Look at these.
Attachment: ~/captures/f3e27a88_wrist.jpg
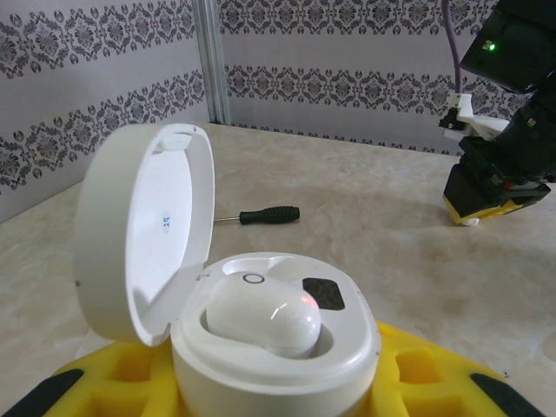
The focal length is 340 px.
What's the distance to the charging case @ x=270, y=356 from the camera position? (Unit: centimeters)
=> 5.2 cm
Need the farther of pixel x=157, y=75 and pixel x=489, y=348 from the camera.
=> pixel x=157, y=75
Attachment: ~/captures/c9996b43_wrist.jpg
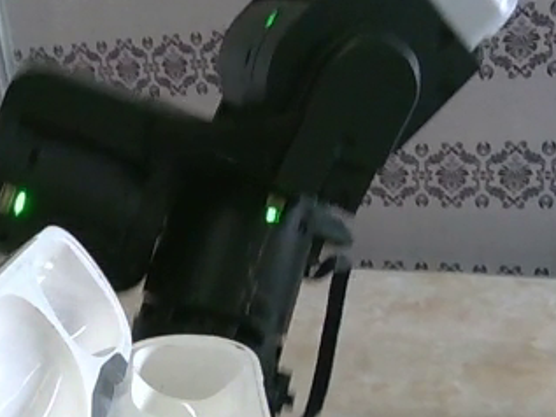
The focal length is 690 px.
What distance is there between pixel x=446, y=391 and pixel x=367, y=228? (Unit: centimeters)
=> 30.5 cm
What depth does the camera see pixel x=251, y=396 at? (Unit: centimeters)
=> 8.4 cm
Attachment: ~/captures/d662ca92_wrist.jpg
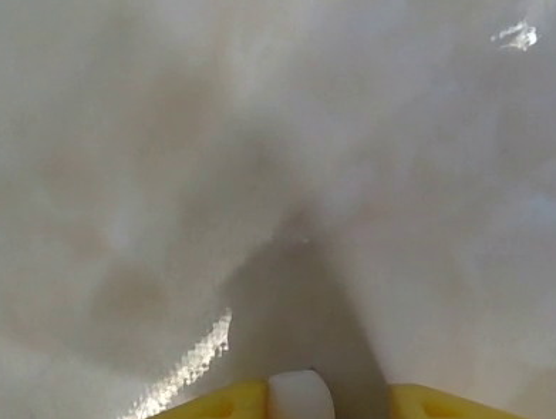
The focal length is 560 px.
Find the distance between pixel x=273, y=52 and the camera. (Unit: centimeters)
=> 8.9 cm
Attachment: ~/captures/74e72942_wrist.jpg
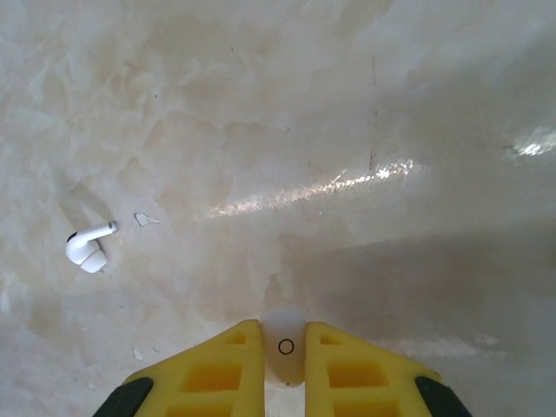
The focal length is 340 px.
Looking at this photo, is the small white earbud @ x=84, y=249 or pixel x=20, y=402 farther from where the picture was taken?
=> pixel x=20, y=402
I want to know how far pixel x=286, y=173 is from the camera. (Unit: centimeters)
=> 13.2 cm
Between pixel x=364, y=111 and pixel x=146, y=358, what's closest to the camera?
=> pixel x=364, y=111
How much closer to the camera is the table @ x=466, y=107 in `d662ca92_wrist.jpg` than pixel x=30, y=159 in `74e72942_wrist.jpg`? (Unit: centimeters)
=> 12.1 cm
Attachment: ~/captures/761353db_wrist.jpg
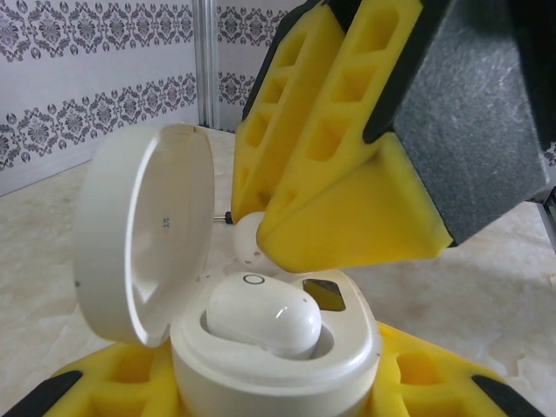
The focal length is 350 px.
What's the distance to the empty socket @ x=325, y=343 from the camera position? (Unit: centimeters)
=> 6.0 cm
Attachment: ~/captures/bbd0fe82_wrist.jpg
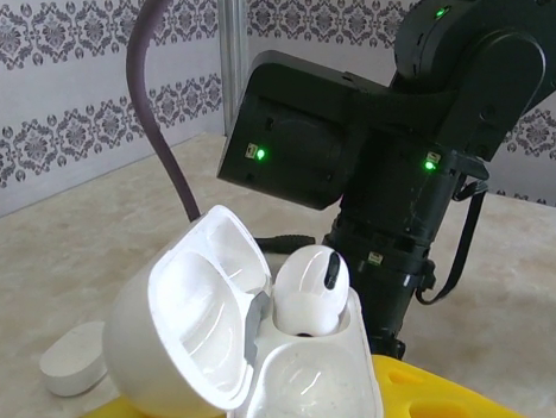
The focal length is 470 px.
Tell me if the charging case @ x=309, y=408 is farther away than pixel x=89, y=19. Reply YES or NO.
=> NO
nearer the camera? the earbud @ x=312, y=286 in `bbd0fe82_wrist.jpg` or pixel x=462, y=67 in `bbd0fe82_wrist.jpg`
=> the earbud @ x=312, y=286 in `bbd0fe82_wrist.jpg`
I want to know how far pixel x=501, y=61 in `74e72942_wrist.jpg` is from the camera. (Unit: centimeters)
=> 9.8 cm
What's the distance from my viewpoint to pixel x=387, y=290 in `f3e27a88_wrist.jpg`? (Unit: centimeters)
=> 32.7 cm
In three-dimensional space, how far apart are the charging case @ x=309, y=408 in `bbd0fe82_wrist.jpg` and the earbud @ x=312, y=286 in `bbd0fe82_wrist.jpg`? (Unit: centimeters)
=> 2.8 cm
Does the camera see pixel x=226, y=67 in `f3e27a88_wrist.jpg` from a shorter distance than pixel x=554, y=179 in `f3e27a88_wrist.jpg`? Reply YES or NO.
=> NO
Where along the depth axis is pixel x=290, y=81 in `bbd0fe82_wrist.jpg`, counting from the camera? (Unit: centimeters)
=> 21.8 cm
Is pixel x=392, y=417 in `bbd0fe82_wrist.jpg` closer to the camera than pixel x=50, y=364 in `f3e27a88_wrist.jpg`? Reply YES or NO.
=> YES
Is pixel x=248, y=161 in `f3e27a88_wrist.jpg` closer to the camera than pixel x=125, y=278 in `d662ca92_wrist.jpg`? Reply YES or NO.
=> NO
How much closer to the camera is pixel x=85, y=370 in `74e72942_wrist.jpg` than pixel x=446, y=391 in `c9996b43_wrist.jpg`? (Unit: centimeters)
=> 29.7 cm
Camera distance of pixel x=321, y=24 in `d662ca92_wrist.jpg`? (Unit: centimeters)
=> 8.6 cm
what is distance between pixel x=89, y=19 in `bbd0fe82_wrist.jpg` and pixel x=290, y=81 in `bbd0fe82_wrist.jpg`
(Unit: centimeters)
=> 52.7 cm
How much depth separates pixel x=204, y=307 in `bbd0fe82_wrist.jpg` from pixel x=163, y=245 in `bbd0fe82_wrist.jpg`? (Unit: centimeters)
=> 46.0 cm
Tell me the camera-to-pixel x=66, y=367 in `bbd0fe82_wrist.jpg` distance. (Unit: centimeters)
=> 33.6 cm
